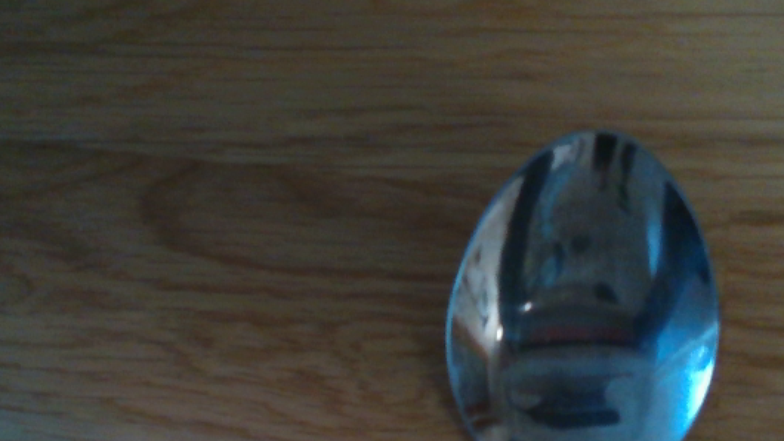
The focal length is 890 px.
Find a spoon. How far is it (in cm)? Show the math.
Location: (582, 324)
Edge pixels: (449, 309), (687, 428)
Apparent span = √((687 - 449)² + (428 - 309)²) = 266 px
Real span ≈ 4.1 cm
Depth = focal length × real span / apparent span = 890 × 4.1 / 266 = 13.7 cm
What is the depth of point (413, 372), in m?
0.16
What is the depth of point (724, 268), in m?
0.16
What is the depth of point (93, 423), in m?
0.17
